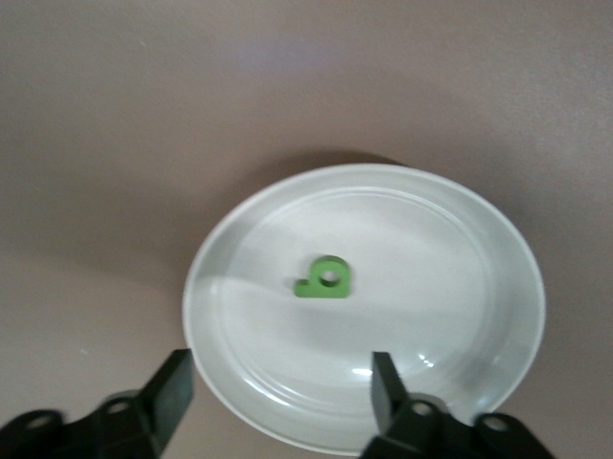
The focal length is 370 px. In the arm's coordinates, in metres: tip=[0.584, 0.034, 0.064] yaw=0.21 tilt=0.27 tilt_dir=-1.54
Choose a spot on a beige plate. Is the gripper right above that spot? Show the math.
Beige plate: at (497, 240)
Going straight down, the gripper lands at: (294, 293)
Gap right in the picture ≈ 0.105 m
Gap up in the picture ≈ 0.041 m
Picture right, in the arm's axes = (cos(yaw), sin(yaw)) = (cos(0.21), sin(0.21)) = (0.978, 0.208)
Picture up, in the arm's axes = (-sin(yaw), cos(yaw)) = (-0.208, 0.978)
Move = gap right * picture right + gap up * picture up = 0.105 * (0.978, 0.208) + 0.041 * (-0.208, 0.978) = (0.094, 0.062) m
Goal = tip + move = (0.584, 0.034) + (0.094, 0.062) = (0.678, 0.096) m
Length of the move = sqrt(0.094^2 + 0.062^2) = 0.113 m
Lined up (within 0.02 m)? 0.113 >= 0.02, so no
